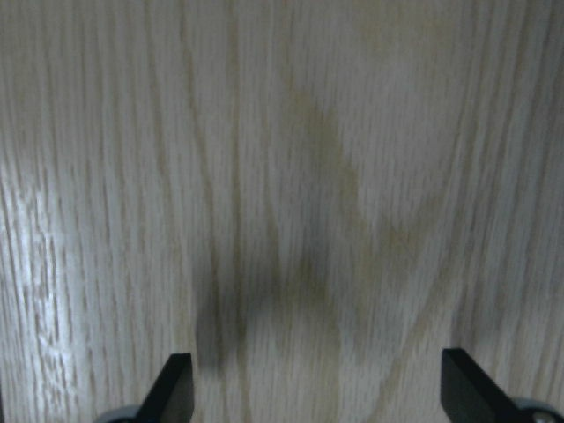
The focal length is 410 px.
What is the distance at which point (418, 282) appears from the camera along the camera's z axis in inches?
6.62

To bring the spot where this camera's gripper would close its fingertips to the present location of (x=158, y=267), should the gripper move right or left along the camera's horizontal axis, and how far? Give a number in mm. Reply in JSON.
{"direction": "left", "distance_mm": 62}

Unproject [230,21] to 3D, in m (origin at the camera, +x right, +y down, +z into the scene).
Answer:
(-0.019, -0.069, 0.148)

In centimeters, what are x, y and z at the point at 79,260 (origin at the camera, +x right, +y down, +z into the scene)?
(-7.9, 1.8, 15.9)

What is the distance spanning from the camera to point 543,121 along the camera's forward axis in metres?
0.160

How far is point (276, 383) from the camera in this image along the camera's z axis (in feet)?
0.568

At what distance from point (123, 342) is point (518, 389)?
17.1 cm

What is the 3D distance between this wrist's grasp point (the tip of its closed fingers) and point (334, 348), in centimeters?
1.4

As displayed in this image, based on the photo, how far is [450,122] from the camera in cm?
15.8

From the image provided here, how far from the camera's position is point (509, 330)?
0.174m

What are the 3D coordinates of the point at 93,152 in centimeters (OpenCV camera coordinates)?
(-7.1, -2.3, 15.3)

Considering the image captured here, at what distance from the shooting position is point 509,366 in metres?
0.177

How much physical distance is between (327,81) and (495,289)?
110 millimetres

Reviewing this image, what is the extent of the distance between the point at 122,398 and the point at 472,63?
0.193m

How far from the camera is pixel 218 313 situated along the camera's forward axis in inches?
6.54

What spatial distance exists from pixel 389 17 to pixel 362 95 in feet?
0.097

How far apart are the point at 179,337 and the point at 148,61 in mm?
108

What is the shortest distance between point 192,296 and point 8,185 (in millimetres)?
81

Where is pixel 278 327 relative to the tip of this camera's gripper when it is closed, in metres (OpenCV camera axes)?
(-0.014, -0.011, 0.008)

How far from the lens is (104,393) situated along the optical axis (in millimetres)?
169

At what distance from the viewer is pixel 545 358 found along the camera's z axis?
177mm
